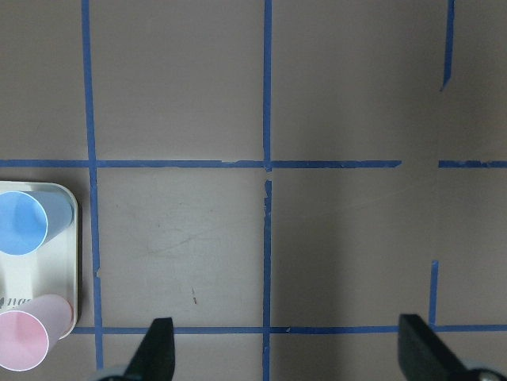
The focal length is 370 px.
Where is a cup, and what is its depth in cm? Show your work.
Position in the image: (32, 327)
Opposite edges: (36, 298), (36, 365)
Span in pixels = 365 − 298 = 67 px
True span ≈ 8.4 cm
Distance from the camera = focal length × true span / span in pixels = 370 × 8.4 / 67 = 46.4 cm
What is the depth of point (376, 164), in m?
0.510
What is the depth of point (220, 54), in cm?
49.1
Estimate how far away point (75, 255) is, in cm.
51.1
